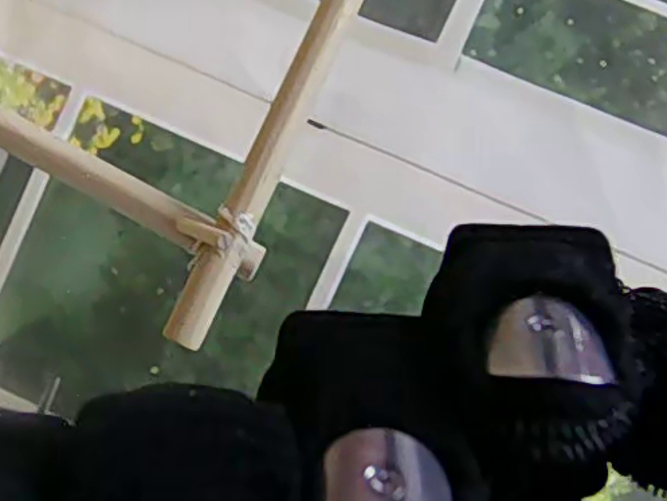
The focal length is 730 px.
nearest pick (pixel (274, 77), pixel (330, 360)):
Pixel (330, 360)
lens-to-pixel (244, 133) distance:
53 cm
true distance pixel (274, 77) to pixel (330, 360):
47 cm
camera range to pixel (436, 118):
52 cm
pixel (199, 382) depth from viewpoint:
50 cm
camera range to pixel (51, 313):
51 cm
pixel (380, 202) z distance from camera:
51 cm
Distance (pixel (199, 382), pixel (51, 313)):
11 cm
